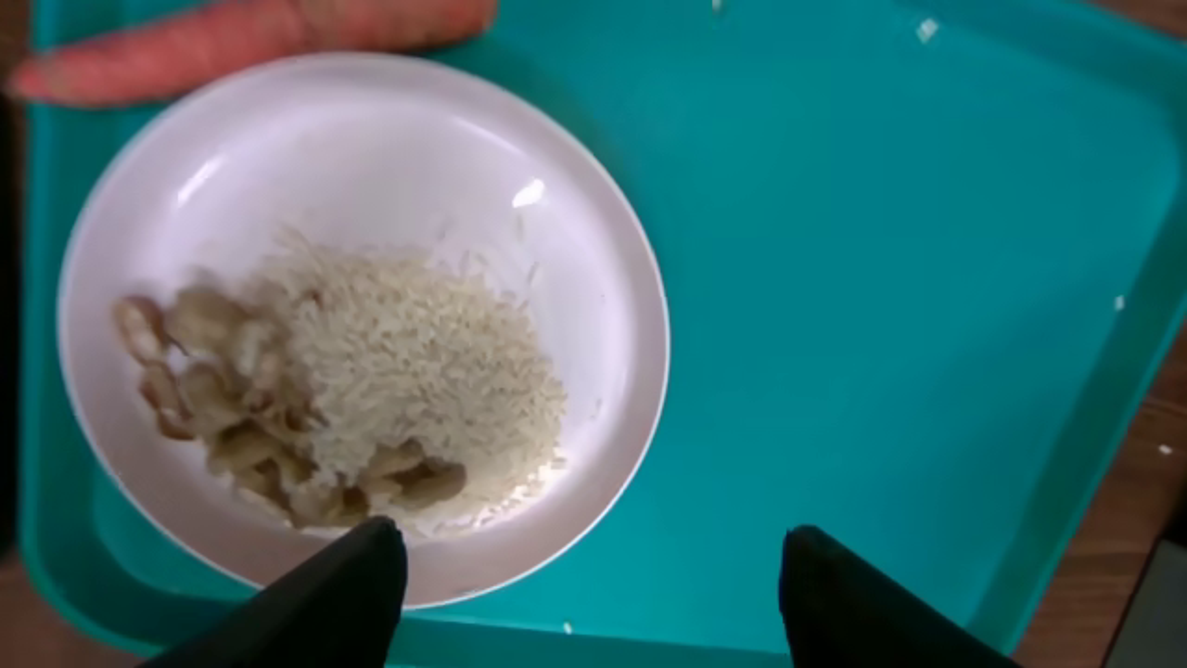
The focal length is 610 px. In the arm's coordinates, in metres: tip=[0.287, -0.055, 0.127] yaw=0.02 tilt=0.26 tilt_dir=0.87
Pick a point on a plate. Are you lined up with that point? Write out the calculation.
Plate: at (371, 138)
Where the gripper would land: (533, 341)
Gap right in the picture ≈ -0.049 m
Gap up in the picture ≈ 0.067 m
Picture right, in the arm's axes = (cos(yaw), sin(yaw)) = (cos(0.02), sin(0.02)) = (1.000, 0.020)
Picture up, in the arm's axes = (-sin(yaw), cos(yaw)) = (-0.020, 1.000)
Move = gap right × picture right + gap up × picture up = -0.049 × (1.000, 0.020) + 0.067 × (-0.020, 1.000) = (-0.050, 0.066) m
New position = tip + move = (0.287, -0.055) + (-0.050, 0.066) = (0.237, 0.011) m
Length of the move = √((-0.050)² + 0.066²) = 0.083 m
Lined up (within 0.02 m)? 0.083 ≥ 0.02, so no
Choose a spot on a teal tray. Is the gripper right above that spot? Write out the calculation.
Teal tray: at (891, 279)
Where the gripper would land: (533, 341)
Gap right in the picture ≈ 0.142 m
Gap up in the picture ≈ 0.018 m
Picture right, in the arm's axes = (cos(yaw), sin(yaw)) = (cos(0.02), sin(0.02)) = (1.000, 0.020)
Picture up, in the arm's axes = (-sin(yaw), cos(yaw)) = (-0.020, 1.000)
Move = gap right × picture right + gap up × picture up = 0.142 × (1.000, 0.020) + 0.018 × (-0.020, 1.000) = (0.142, 0.021) m
New position = tip + move = (0.287, -0.055) + (0.142, 0.021) = (0.429, -0.034) m
Length of the move = √(0.142² + 0.021²) = 0.144 m
Lined up (within 0.02 m)? 0.144 ≥ 0.02, so no
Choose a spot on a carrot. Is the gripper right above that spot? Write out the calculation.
Carrot: at (204, 45)
Where the gripper would land: (533, 341)
Gap right in the picture ≈ -0.085 m
Gap up in the picture ≈ 0.089 m
Picture right, in the arm's axes = (cos(yaw), sin(yaw)) = (cos(0.02), sin(0.02)) = (1.000, 0.020)
Picture up, in the arm's axes = (-sin(yaw), cos(yaw)) = (-0.020, 1.000)
Move = gap right × picture right + gap up × picture up = -0.085 × (1.000, 0.020) + 0.089 × (-0.020, 1.000) = (-0.087, 0.087) m
New position = tip + move = (0.287, -0.055) + (-0.087, 0.087) = (0.200, 0.032) m
Length of the move = √((-0.087)² + 0.087²) = 0.123 m
Lined up (within 0.02 m)? 0.123 ≥ 0.02, so no
